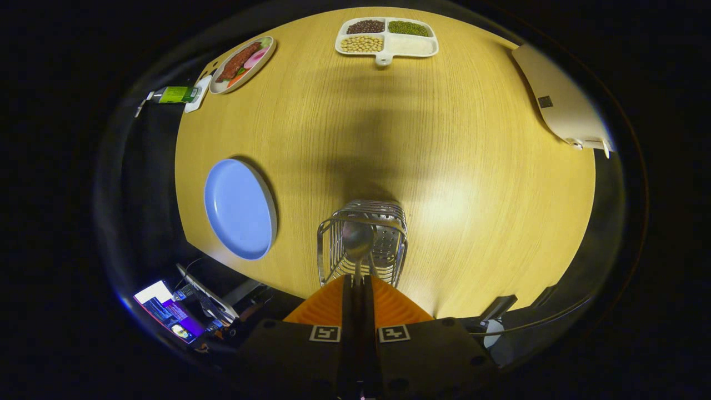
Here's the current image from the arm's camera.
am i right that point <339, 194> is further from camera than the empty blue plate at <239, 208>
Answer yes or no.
no
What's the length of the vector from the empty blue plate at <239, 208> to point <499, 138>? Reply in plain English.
Just about 43.6 cm.
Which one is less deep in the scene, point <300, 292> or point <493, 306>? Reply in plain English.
Point <493, 306>, by the look of it.
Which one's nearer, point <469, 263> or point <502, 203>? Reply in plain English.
Point <502, 203> is nearer.
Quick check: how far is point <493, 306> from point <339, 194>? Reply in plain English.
Best guess: 35.1 cm.
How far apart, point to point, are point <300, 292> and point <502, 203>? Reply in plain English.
Best guess: 40.1 cm.
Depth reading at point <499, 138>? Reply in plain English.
15.5 cm from the camera.
